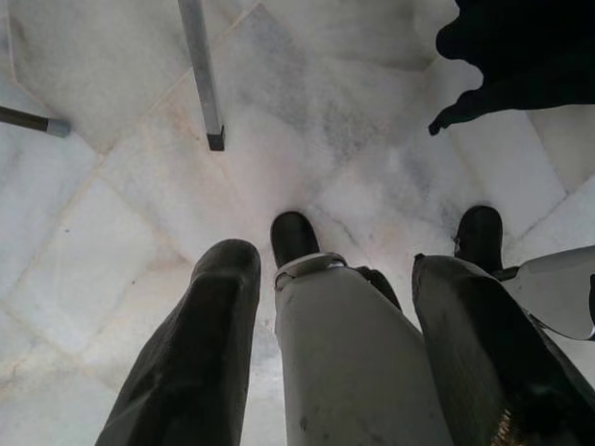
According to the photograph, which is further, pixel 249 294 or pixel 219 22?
pixel 219 22

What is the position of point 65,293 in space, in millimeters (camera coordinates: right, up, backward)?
(-375, -114, -633)

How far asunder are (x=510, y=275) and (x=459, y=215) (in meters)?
0.20

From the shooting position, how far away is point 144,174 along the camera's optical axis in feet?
2.02

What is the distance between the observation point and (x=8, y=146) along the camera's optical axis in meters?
0.60

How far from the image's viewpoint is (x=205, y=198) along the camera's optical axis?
0.62 m

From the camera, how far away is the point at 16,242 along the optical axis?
2.040 ft

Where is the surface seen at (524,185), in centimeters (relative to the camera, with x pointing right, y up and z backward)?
(37.5, 6.3, -64.1)

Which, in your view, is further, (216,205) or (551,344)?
(216,205)

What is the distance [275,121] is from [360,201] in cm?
18.7

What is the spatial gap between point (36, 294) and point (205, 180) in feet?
1.09

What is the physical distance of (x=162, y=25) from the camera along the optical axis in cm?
59.4

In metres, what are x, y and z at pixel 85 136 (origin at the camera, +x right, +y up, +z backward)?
(-0.330, 0.134, -0.607)

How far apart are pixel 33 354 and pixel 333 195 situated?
1.823ft

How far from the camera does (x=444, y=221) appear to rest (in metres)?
0.64

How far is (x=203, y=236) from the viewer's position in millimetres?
630

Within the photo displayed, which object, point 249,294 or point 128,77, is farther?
point 128,77

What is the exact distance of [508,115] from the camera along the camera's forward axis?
628mm

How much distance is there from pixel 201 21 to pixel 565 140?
0.59 metres

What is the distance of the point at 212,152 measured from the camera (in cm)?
61.6

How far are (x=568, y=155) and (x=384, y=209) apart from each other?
0.32m
